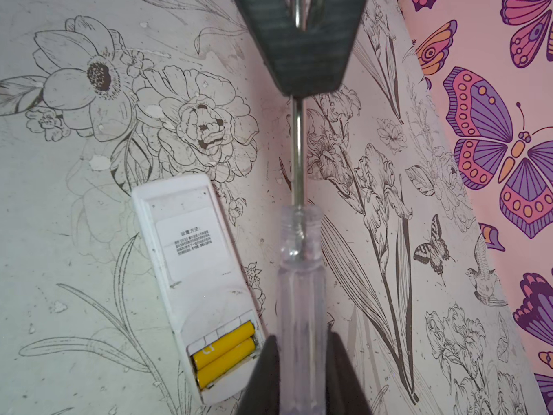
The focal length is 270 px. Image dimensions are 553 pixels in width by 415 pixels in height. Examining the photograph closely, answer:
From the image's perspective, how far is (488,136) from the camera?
451 millimetres

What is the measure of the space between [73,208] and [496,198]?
0.58m

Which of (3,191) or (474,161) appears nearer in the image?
(3,191)

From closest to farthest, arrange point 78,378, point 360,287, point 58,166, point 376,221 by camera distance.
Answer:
point 78,378 < point 58,166 < point 360,287 < point 376,221

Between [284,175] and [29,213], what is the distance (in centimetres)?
18.7

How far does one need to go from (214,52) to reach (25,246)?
21.2 cm

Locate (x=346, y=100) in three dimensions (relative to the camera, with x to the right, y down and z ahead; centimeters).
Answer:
(9.6, -13.5, 36.0)

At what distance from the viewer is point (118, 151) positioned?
8.35 inches

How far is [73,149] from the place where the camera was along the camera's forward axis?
0.653ft

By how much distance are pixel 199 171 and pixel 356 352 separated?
0.21 meters

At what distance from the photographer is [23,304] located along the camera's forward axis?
0.555 feet

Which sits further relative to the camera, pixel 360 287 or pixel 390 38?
pixel 390 38

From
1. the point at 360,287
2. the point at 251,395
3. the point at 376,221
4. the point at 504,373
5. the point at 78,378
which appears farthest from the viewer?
the point at 504,373

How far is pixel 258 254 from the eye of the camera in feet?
0.80

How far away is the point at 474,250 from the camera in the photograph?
0.42m

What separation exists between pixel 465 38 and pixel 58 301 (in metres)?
0.65

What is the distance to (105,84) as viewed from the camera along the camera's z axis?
220 mm

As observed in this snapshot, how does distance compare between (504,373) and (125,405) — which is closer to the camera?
(125,405)

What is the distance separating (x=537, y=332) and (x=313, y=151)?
0.48m

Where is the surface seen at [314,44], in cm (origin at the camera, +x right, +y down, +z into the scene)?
(0.9, -3.7, 6.4)

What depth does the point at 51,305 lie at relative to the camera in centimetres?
17.4

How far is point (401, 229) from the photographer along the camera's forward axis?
0.34 m

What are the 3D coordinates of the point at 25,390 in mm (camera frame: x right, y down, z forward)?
(-130, 89, 161)
